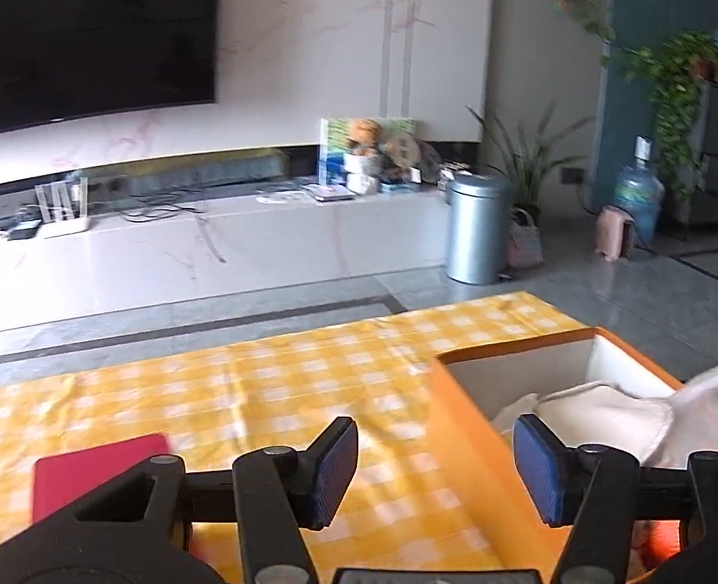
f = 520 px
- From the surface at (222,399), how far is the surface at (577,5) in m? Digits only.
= 2.45
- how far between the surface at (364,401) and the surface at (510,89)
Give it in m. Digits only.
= 2.01
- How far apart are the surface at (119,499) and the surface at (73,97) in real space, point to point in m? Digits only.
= 1.88
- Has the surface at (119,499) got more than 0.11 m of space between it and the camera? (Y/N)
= N
